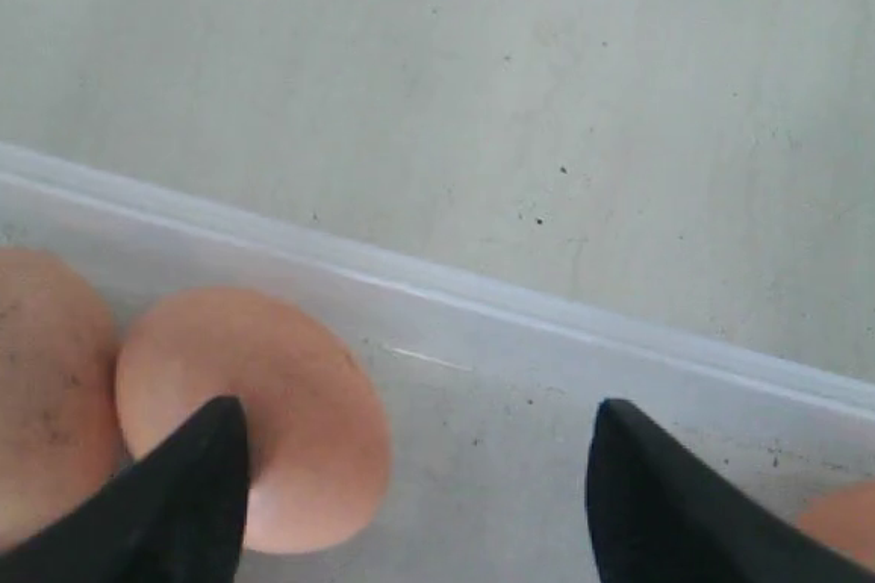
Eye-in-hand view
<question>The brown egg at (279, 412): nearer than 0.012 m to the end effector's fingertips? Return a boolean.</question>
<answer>False</answer>
